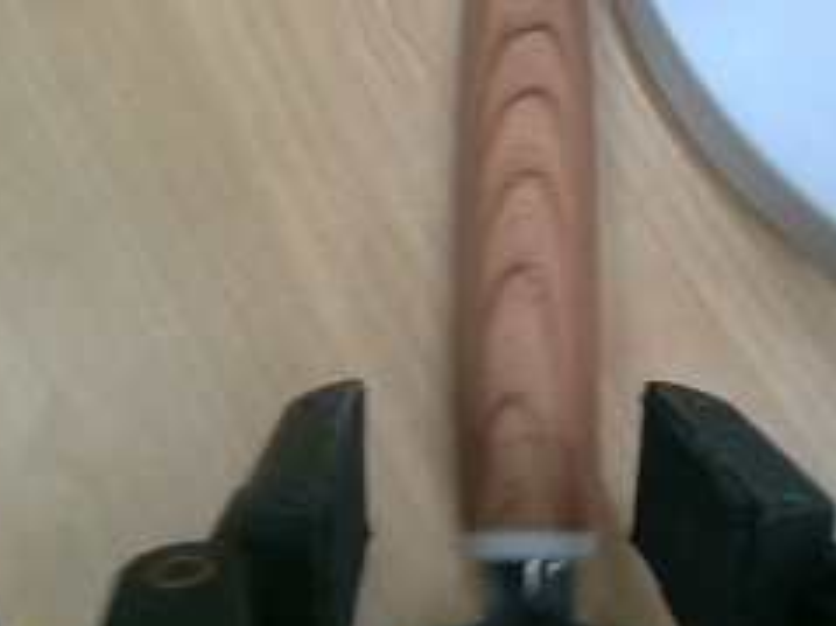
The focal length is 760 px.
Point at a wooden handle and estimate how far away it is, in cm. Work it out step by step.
Pixel: (526, 215)
Opposite edges: (459, 279), (592, 279)
Size in the image = 592 − 459 = 133 px
True size ≈ 2.1 cm
Distance = focal length × true size / size in the image = 760 × 2.1 / 133 = 12.0 cm
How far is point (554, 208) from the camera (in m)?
0.12
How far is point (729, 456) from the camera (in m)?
0.08
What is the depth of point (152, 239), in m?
0.14
